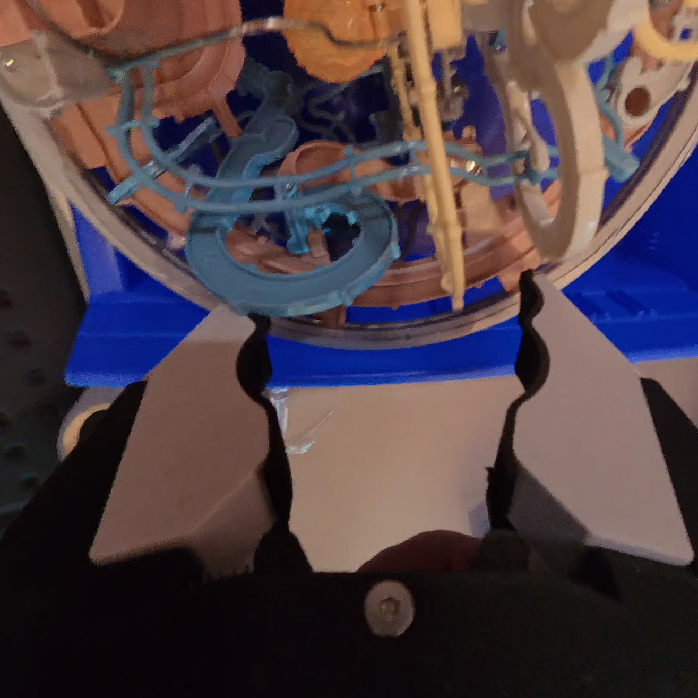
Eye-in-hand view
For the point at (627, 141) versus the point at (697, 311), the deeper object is the point at (697, 311).
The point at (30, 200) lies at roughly 8.2 inches from the camera.
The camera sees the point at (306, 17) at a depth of 4.1 inches.
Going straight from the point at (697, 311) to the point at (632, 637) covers 7.7 inches.
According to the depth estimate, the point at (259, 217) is 5.4 inches from the camera.
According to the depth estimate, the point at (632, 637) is 1.9 inches from the camera.
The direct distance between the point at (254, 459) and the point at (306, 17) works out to 4.3 inches.
